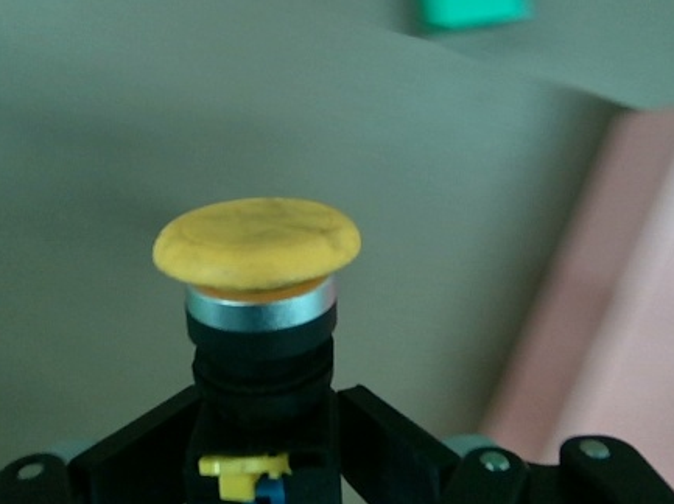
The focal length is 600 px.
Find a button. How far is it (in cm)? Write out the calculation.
Location: (260, 265)
Edge pixels: (153, 247), (360, 247)
Span in the image = 360 - 153 = 207 px
Actual span ≈ 3.9 cm
Distance = focal length * actual span / span in the image = 600 * 3.9 / 207 = 11.3 cm
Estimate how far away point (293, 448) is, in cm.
10.9
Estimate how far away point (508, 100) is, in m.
0.382
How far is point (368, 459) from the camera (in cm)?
11.2
